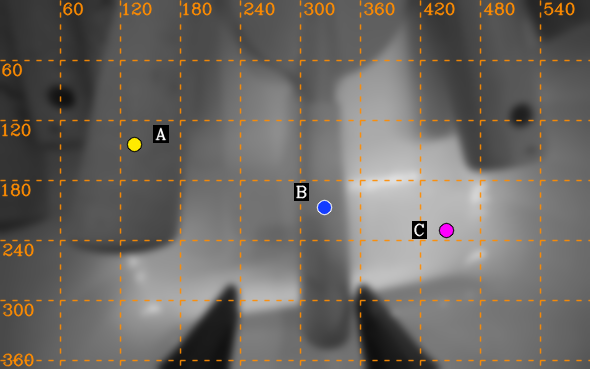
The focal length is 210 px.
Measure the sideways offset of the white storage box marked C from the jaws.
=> 8.3 cm right
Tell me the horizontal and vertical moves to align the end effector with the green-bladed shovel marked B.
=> 1.1 cm right, then 4.2 cm up
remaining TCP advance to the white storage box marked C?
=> about 2.7 cm
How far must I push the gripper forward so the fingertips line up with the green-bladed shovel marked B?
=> about 0.8 cm
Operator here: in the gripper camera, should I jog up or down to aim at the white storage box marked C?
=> up
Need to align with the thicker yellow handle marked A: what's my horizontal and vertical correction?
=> 4.5 cm left, then 7.1 cm up
